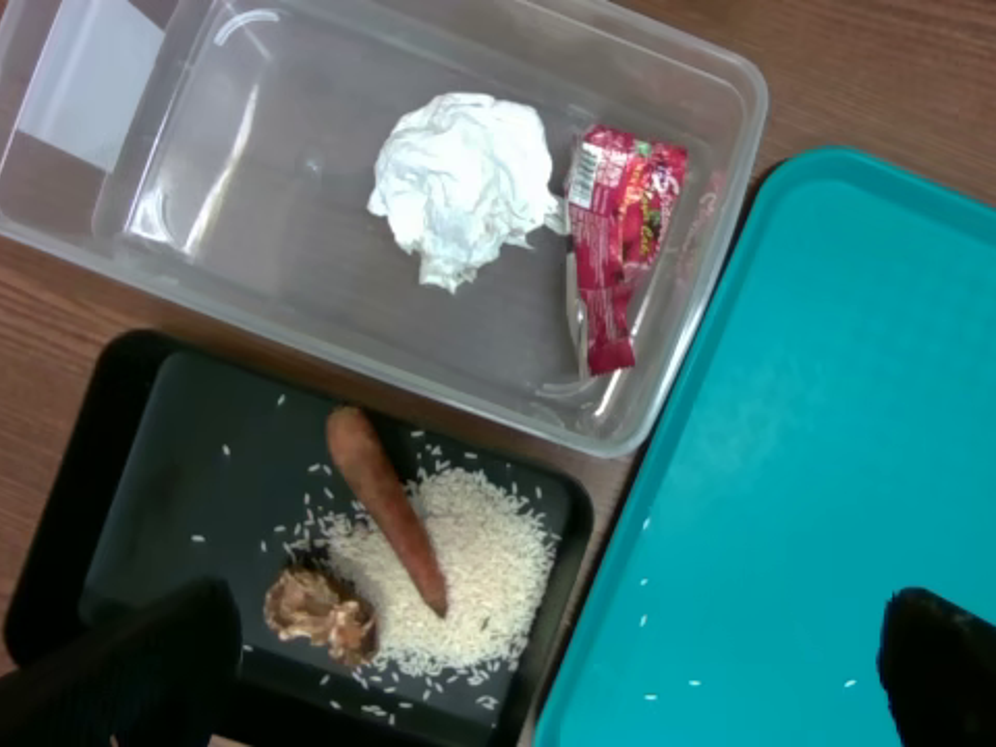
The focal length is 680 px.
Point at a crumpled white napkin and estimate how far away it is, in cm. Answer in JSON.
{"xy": [459, 183], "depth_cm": 33.3}
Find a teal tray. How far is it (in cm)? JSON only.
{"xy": [934, 418], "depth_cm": 39.7}
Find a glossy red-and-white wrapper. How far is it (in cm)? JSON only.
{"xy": [621, 233], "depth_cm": 37.2}
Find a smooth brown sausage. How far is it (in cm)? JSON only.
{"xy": [389, 509], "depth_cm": 36.3}
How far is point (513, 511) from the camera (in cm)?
38.6
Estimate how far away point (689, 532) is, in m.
0.39
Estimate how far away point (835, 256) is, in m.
0.40
